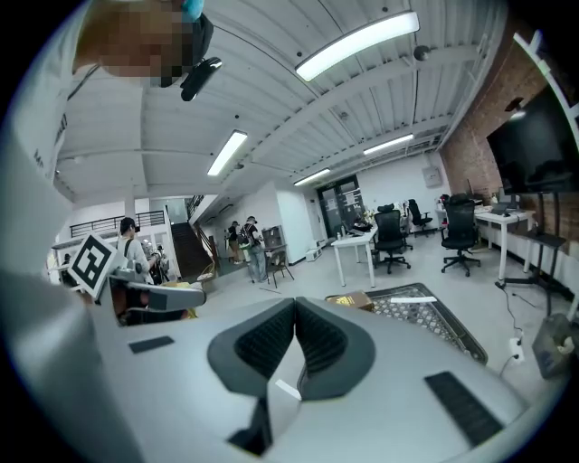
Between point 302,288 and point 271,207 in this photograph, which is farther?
point 271,207

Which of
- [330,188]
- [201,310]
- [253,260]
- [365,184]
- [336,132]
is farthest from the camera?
[330,188]

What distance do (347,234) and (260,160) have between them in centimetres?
255.3

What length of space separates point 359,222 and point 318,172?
170.1 centimetres

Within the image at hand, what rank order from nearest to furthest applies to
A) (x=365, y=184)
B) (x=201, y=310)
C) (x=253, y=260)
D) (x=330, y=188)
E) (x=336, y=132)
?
(x=201, y=310) → (x=336, y=132) → (x=253, y=260) → (x=365, y=184) → (x=330, y=188)

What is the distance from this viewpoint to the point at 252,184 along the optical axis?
417.2 cm

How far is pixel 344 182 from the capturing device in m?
5.026

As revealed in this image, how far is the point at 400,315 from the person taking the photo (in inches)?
18.66

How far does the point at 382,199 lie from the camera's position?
428.8 centimetres

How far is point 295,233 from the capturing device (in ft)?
13.913

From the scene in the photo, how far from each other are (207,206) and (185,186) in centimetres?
169.6

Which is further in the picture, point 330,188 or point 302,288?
point 330,188

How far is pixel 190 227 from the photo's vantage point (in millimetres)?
6058

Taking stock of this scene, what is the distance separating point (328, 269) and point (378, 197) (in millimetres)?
3332

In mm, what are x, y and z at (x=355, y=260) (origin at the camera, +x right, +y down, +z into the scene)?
(1453, 754, 3095)

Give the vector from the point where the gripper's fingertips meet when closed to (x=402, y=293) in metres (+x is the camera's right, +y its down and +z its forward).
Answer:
(0.616, 0.310, 0.507)

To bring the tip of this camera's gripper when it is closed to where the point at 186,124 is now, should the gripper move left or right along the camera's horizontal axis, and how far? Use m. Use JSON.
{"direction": "left", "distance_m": 1.501}

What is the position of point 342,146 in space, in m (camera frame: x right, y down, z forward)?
(1.221, -2.144, 3.092)

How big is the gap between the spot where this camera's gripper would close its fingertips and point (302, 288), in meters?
2.537

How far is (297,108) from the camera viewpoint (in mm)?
1665

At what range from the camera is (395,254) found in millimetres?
2637

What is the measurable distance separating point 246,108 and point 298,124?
81.0 cm

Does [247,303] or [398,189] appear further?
[398,189]

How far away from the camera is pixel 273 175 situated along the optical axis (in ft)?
13.146

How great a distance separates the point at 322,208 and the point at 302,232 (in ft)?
6.059

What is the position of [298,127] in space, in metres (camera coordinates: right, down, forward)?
(0.060, -1.598, 1.816)

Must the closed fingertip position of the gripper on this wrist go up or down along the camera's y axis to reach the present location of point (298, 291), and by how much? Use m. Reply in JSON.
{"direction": "down", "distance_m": 1.060}
